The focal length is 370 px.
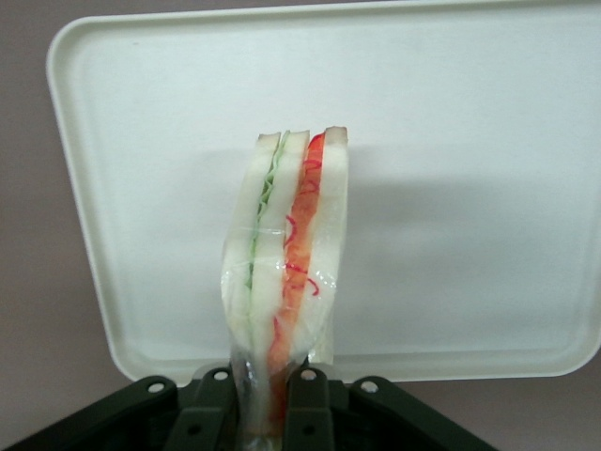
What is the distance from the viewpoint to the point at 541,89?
0.762ft

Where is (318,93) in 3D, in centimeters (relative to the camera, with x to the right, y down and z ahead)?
(1.0, -8.9, 23.5)

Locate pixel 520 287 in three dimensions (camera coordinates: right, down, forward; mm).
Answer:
(164, 43, 272)

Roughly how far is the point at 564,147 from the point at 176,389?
0.893ft

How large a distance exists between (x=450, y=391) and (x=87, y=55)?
1.195 ft

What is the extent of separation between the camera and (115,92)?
23.8 centimetres

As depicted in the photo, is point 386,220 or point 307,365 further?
point 386,220

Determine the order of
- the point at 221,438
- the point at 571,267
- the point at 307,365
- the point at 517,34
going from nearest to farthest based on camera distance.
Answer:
the point at 221,438
the point at 307,365
the point at 517,34
the point at 571,267

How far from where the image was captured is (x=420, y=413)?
0.319ft

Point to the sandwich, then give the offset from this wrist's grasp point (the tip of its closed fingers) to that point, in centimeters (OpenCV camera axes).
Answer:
[286,253], offset (0.6, -4.4, -2.3)

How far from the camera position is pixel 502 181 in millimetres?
250

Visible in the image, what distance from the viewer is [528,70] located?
0.229 meters

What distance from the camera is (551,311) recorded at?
0.913 ft

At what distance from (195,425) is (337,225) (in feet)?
0.285

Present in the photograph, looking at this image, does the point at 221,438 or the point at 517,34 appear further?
the point at 517,34

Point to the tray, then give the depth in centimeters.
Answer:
[470,188], 25.1 centimeters

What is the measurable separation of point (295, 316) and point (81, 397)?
0.938 ft

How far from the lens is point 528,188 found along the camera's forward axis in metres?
0.251

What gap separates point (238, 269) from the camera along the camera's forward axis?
13.8 cm
